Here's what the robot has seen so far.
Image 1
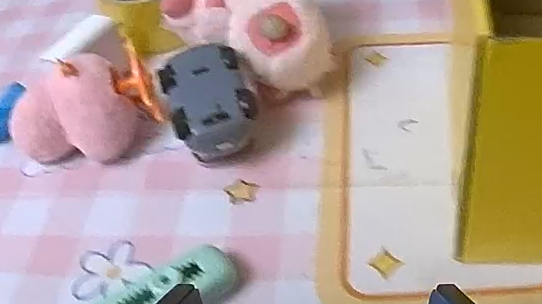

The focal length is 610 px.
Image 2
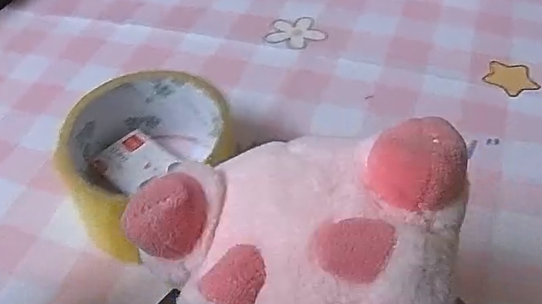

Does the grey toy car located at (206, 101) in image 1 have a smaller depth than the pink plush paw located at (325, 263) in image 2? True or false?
False
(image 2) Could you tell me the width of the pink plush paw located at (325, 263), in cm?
1.5
